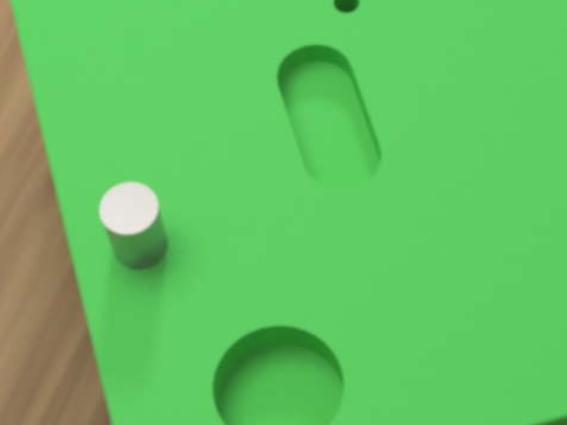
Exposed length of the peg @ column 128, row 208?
1.7 cm

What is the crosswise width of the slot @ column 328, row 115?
1.8 cm

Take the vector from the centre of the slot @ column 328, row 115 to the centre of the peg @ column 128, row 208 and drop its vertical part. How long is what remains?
5.3 cm

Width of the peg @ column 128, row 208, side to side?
1.2 cm

